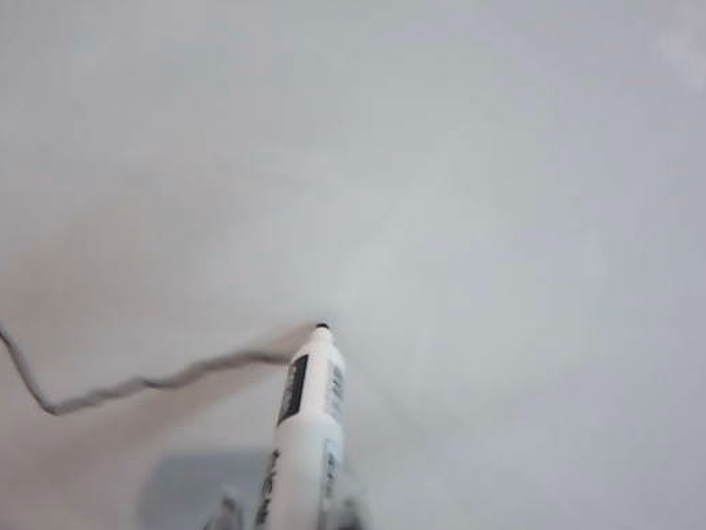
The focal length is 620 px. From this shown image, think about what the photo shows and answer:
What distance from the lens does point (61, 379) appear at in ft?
0.808

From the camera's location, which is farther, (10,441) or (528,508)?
(10,441)

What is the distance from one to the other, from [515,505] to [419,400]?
5.0 centimetres

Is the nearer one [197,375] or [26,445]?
[197,375]

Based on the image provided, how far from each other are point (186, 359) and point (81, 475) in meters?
0.087

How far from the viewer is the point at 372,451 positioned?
0.718 feet

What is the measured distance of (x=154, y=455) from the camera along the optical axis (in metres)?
0.250

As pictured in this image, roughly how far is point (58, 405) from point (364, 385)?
13.1 cm

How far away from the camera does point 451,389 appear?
0.671 feet

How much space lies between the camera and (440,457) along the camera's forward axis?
21.4cm

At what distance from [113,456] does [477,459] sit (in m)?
0.148

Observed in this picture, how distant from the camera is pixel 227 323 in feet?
0.713

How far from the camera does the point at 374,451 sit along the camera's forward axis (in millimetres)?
219

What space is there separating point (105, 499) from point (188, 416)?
68 millimetres

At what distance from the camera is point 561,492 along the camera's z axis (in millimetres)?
208

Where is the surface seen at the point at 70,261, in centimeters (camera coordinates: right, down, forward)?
(-10.1, -0.1, 22.3)

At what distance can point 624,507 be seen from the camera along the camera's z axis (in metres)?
0.204

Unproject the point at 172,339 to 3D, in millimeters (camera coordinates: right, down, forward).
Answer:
(-65, 27, 226)

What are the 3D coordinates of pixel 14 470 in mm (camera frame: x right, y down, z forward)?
(-150, 91, 275)

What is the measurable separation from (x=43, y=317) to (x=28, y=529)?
0.121 meters
